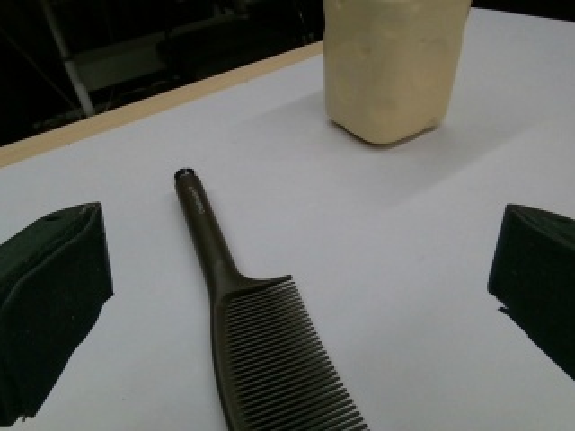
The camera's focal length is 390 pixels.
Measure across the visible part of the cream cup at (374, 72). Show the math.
Actual size ≈ 9.9 cm
Endpoints: (324, 72), (455, 72)
Size in the image = 455 − 324 = 131 px
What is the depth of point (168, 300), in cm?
21.2
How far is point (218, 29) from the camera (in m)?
1.36
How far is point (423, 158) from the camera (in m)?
0.29
